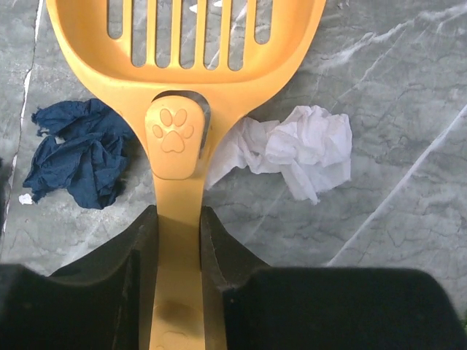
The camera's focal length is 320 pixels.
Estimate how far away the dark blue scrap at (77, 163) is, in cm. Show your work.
Actual size ≈ 4.4 cm
Edge pixels: (73, 198), (87, 100)
Size in the image = √((87 - 73)² + (198 - 100)²) = 99 px
Distance from the camera = focal length · actual size / size in the image = 320 · 4.4 / 99 = 14.2 cm
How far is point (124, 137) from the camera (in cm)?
14.1
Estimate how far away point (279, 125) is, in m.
0.14
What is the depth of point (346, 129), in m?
0.13
